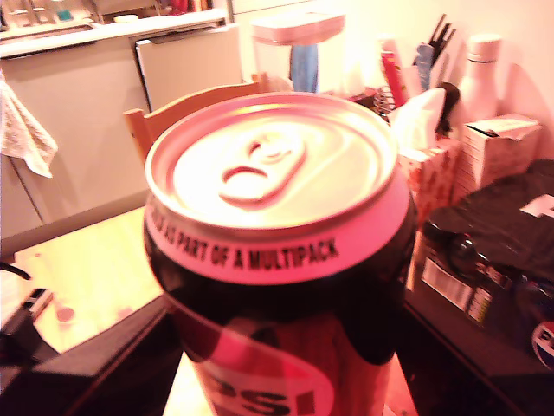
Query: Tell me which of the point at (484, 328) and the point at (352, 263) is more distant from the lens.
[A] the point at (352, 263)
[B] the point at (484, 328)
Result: B
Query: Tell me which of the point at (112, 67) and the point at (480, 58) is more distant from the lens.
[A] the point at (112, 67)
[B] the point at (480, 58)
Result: A
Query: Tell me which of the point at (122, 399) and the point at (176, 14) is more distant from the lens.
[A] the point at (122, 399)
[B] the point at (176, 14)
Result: B
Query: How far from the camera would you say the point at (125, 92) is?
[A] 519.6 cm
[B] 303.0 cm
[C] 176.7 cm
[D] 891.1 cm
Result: C
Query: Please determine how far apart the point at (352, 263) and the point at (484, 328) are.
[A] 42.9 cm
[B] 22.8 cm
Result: A
